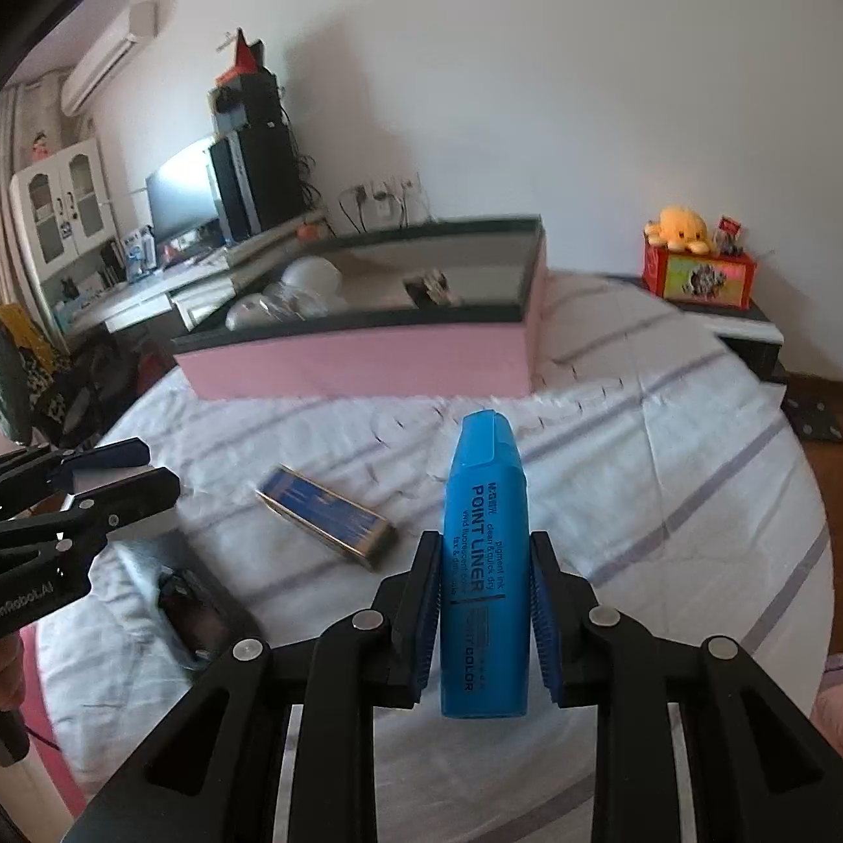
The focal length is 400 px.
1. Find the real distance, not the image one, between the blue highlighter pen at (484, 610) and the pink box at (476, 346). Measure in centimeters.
roughly 14.7 centimeters
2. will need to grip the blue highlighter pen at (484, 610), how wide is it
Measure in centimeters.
roughly 2.3 centimeters
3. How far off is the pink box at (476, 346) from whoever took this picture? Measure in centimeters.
roughly 20.7 centimeters
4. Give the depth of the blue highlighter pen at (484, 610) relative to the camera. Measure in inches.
roughly 3.6 inches
